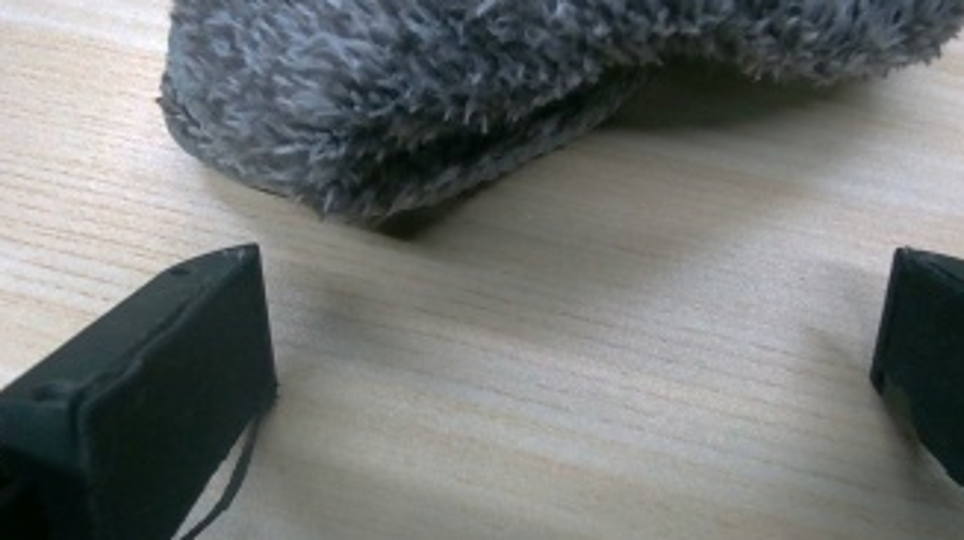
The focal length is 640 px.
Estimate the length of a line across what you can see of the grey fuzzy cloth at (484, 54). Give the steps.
True size ≈ 11.8 cm
Endpoints: (169, 54), (938, 54)
Size in the image = 938 - 169 = 769 px
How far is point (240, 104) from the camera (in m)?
0.086
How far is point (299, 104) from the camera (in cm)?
8.1
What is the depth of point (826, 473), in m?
0.093
